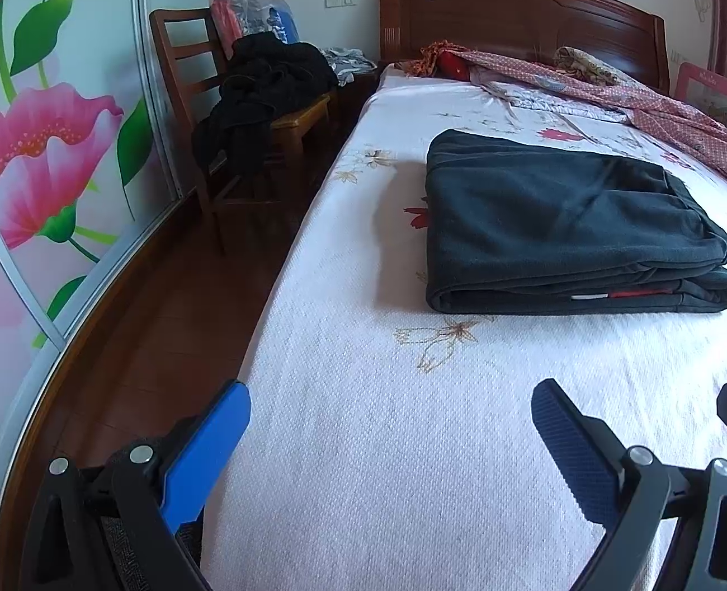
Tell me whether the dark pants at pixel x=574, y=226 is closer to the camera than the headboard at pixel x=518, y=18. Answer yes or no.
Yes

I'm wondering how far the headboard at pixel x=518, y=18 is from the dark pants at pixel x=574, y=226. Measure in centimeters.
185.5 cm

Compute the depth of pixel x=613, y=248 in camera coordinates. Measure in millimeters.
194 mm

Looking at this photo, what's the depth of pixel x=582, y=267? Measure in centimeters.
19.6 cm

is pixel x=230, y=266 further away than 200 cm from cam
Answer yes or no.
No

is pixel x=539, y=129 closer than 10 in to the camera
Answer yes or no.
No

